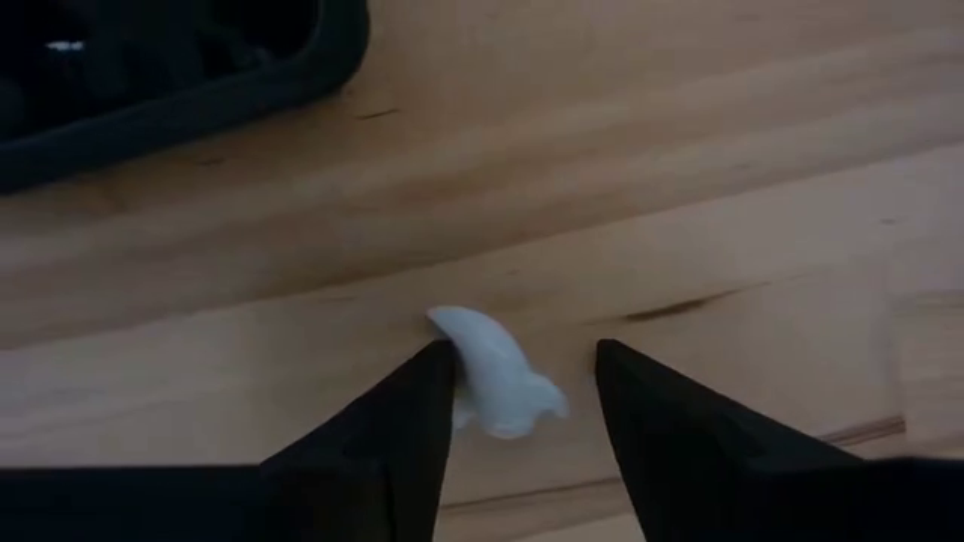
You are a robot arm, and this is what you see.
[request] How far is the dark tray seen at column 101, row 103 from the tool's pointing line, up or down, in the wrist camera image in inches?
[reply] 2.2 in up
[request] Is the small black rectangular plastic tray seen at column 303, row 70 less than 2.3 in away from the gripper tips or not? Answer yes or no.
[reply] no
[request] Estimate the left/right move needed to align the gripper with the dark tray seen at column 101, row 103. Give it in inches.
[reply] 3.2 in to the left
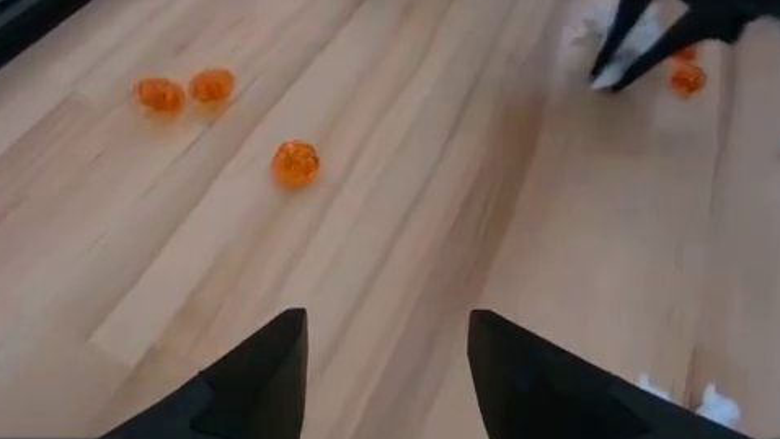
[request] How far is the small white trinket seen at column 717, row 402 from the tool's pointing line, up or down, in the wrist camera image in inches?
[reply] 3.9 in down
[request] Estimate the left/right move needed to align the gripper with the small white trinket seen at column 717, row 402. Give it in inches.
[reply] 6.5 in to the right
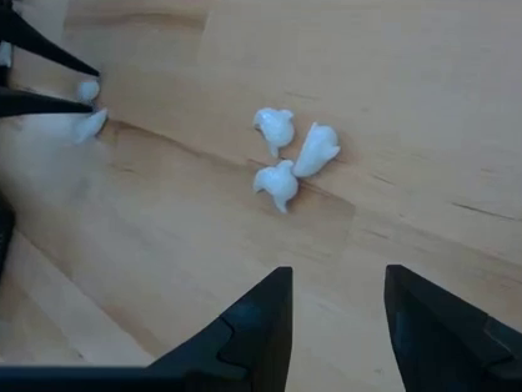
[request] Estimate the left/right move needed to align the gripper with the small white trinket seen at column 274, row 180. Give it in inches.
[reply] 1.0 in to the left
